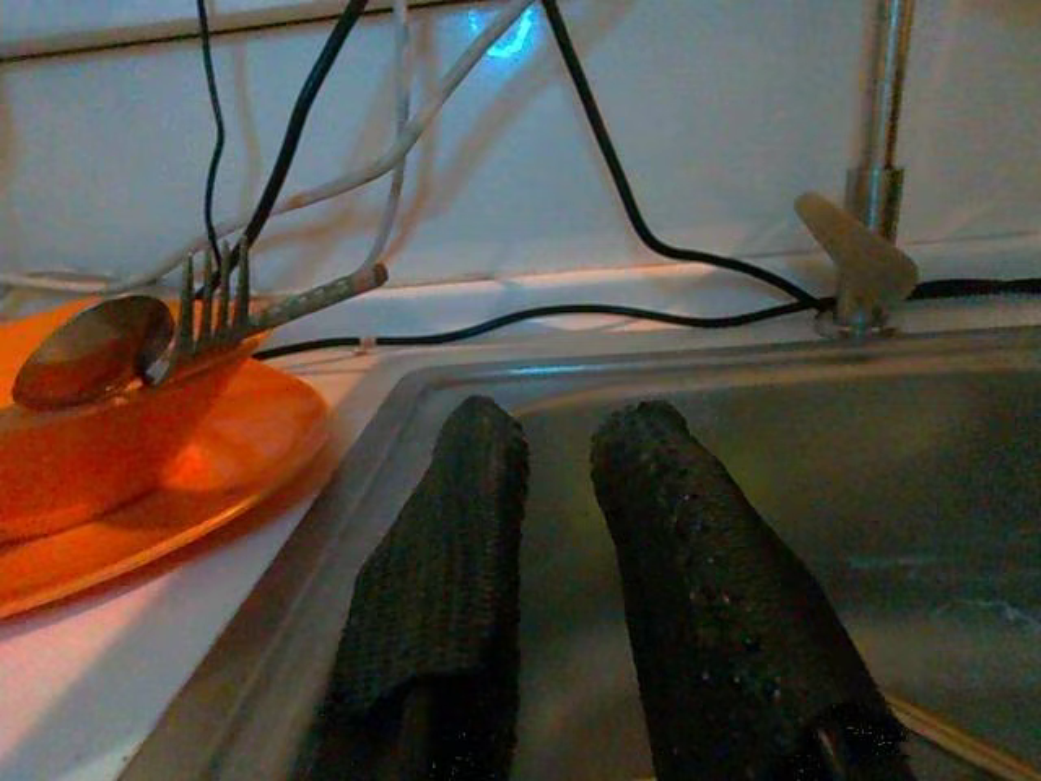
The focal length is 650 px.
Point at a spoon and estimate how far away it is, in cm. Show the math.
Position in the image: (90, 344)
Edges: (70, 320), (115, 394)
Size in pixels = sqrt((115 - 70)^2 + (394 - 320)^2) = 87 px
Real size ≈ 2.6 cm
Distance from the camera = focal length * real size / size in pixels = 650 * 2.6 / 87 = 19.4 cm
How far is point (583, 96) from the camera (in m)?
0.308
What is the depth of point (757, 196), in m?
0.375
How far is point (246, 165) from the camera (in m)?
0.381
